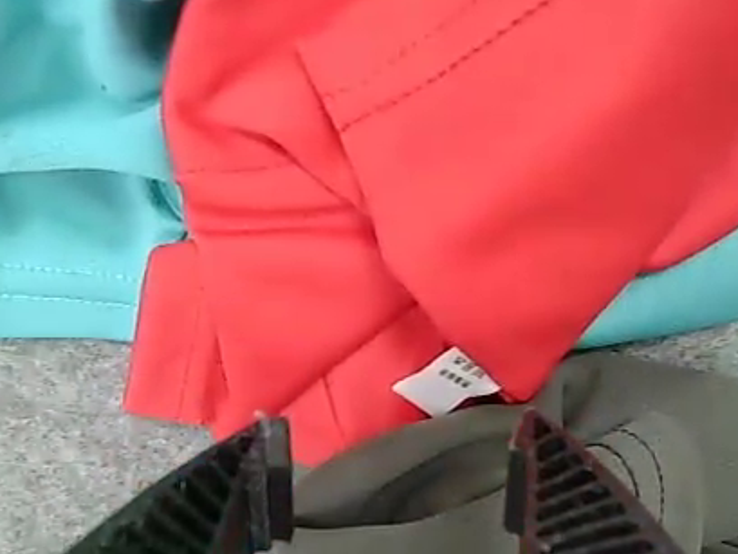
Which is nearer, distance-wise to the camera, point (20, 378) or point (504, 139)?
point (504, 139)

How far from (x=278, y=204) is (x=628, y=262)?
0.066 m

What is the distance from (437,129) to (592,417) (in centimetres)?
7.9

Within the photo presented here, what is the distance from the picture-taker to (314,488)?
0.501 ft

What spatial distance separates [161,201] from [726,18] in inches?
4.32

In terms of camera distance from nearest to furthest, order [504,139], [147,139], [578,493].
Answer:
[578,493]
[504,139]
[147,139]

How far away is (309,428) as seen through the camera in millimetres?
186

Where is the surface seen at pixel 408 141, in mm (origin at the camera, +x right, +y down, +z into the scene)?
(7, -23, 143)

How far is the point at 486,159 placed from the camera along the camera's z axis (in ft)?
0.451

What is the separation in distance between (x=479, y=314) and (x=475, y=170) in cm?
2.7

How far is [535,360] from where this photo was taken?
0.527 ft

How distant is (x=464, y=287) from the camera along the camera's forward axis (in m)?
0.147

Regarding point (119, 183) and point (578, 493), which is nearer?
point (578, 493)

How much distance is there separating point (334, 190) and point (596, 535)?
0.275 ft

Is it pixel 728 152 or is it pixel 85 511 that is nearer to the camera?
pixel 728 152

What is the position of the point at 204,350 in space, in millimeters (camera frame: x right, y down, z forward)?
(-35, 16, 172)

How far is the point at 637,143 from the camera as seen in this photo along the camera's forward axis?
0.134 meters

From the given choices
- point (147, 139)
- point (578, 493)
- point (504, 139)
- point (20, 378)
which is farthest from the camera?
point (20, 378)

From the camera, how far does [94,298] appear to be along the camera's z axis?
186 millimetres

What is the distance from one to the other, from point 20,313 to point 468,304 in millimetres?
104

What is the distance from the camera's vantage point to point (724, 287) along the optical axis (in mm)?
184

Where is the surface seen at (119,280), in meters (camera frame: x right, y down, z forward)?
(-0.057, 0.001, 0.185)

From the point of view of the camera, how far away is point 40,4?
0.143 m
